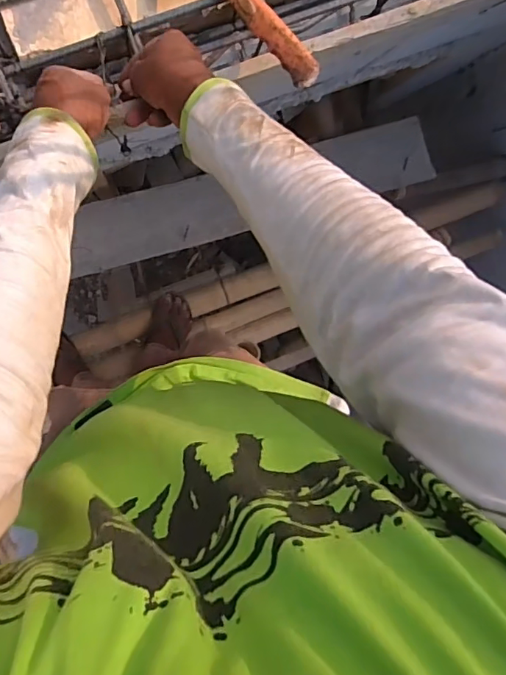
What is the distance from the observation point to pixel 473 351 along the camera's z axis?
25.7 centimetres

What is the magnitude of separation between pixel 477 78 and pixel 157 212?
3.405ft

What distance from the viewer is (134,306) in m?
1.323

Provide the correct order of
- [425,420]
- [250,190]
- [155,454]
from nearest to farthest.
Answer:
[425,420]
[155,454]
[250,190]

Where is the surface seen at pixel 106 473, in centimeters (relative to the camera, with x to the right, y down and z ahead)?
(-9.5, 8.2, 33.7)

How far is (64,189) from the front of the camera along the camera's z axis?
358 millimetres

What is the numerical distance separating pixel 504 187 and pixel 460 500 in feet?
5.110

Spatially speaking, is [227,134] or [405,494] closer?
[405,494]

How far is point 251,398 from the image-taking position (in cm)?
37.5

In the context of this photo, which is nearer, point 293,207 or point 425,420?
point 425,420

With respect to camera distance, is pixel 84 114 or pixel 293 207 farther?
pixel 84 114

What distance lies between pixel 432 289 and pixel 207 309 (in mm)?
1089

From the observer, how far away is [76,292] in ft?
4.156

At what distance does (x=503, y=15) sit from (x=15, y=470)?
158.5cm

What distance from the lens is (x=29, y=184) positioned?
340mm

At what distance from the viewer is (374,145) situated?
132.8 cm

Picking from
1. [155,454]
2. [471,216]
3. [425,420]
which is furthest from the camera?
[471,216]

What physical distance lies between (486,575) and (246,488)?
97 mm

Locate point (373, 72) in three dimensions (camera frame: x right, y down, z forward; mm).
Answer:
(244, -544, 983)

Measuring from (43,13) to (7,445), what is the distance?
1.625 ft

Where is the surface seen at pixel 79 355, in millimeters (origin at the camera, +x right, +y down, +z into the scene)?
(-453, 36, 1303)

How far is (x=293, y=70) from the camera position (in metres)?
0.453

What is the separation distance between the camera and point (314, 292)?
13.29 inches
